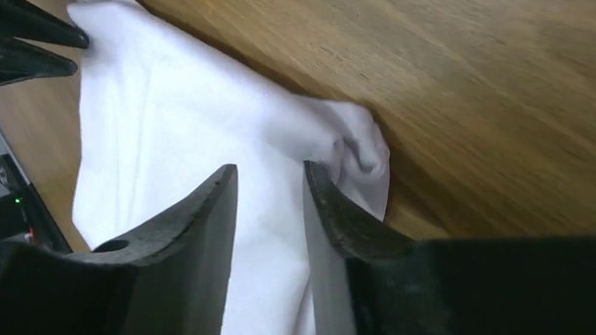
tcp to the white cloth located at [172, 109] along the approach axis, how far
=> The fingertips would draw even with the white cloth located at [172, 109] after a forward move of 0.058 metres.
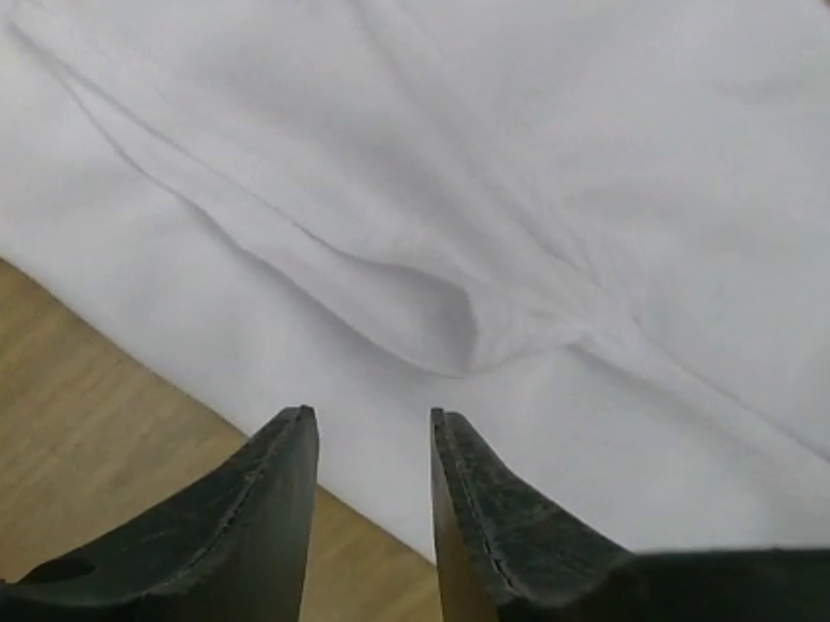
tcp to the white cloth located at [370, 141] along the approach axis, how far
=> The fingertips would draw even with the white cloth located at [370, 141] after a forward move of 0.106 metres.
